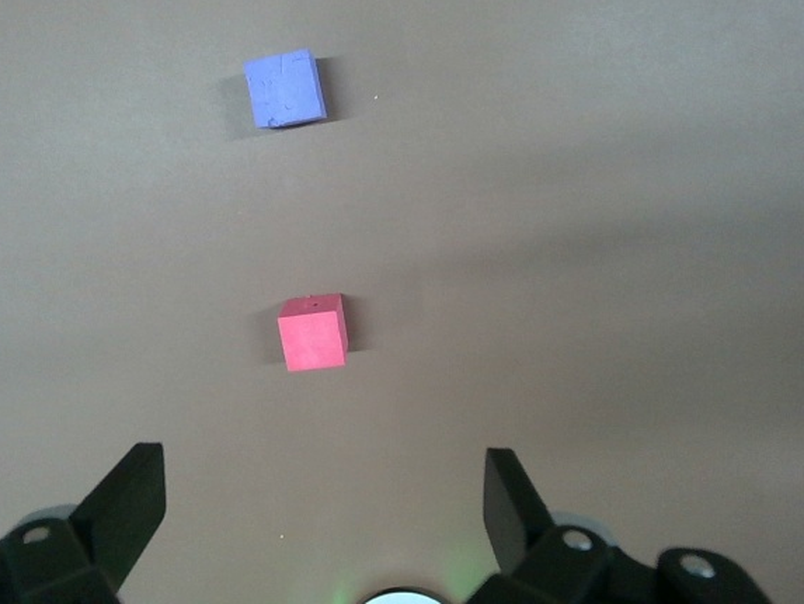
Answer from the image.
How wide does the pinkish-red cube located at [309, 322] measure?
approximately 6.5 centimetres
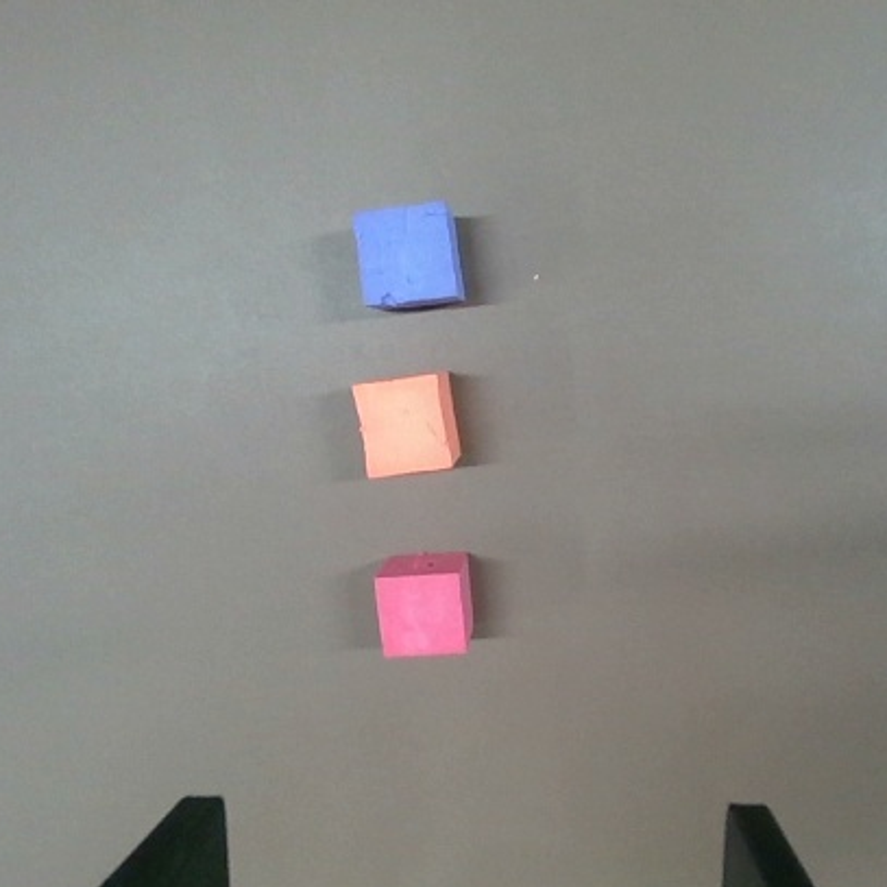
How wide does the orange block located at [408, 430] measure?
approximately 6.2 centimetres
